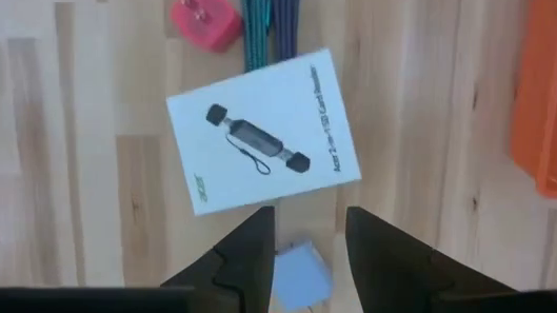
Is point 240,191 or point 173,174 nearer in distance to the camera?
point 240,191

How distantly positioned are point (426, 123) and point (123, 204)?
0.804 feet

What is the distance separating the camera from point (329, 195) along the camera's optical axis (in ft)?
0.856

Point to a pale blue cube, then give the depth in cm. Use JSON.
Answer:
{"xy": [299, 274], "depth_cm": 24.5}

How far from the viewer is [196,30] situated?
0.704ft

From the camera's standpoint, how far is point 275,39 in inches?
9.28

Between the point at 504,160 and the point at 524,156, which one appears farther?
the point at 504,160

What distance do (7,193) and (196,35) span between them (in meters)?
0.224

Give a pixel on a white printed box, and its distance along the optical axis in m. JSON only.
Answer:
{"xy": [261, 132], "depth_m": 0.220}

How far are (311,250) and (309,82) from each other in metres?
0.118

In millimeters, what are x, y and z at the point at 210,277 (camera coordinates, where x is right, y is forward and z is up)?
(-12, 62, -22)

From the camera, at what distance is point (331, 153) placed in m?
0.213

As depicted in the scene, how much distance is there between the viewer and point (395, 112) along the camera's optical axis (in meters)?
0.246

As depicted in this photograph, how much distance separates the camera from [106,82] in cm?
26.6

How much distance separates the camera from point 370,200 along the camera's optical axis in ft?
0.847

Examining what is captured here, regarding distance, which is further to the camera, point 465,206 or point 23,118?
point 23,118

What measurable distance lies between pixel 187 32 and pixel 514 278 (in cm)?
29.4

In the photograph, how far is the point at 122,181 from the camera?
277mm

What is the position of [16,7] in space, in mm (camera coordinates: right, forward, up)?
(-204, 264, 116)
